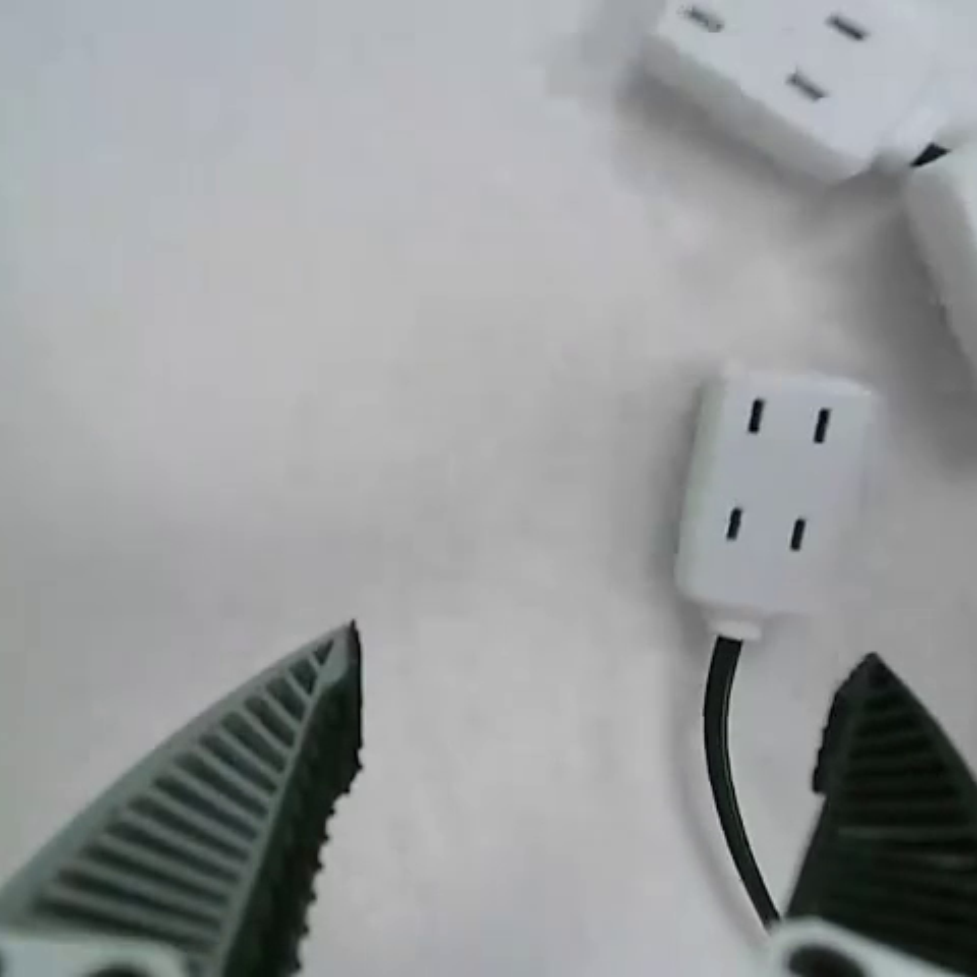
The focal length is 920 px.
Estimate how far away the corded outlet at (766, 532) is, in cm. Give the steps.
Physical span ≈ 4.9 cm
Edge pixels: (749, 621), (797, 376)
Span in pixels = √((797 - 749)² + (621 - 376)²) = 250 px
Distance = focal length · physical span / span in pixels = 920 · 4.9 / 250 = 18.0 cm
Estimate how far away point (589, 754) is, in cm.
19.6
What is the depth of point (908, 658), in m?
0.182
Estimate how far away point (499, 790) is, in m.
0.201
